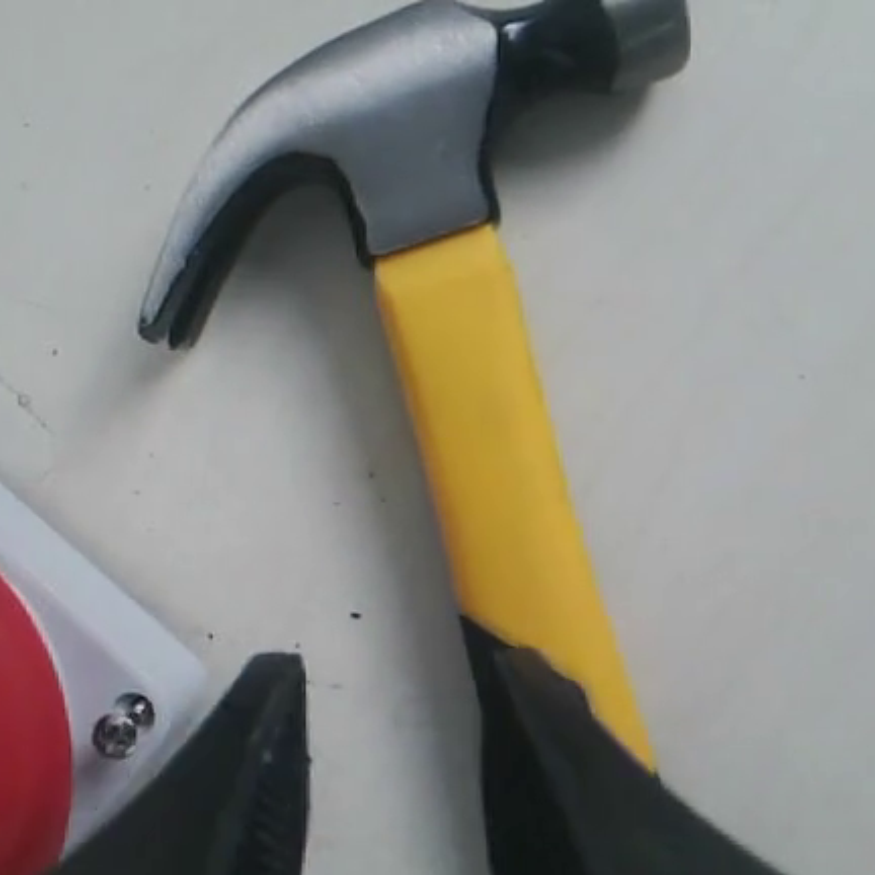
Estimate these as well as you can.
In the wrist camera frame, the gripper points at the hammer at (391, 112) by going up.
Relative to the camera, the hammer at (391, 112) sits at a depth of 170 mm.
